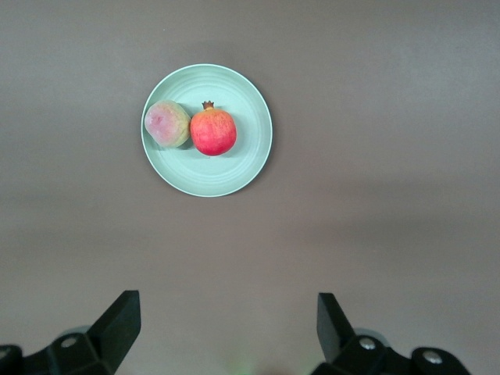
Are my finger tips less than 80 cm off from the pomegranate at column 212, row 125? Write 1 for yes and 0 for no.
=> 1
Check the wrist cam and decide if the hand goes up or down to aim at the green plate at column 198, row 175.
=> up
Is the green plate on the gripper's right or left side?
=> left
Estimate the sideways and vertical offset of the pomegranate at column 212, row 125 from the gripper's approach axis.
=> left by 4.7 cm and up by 12.2 cm
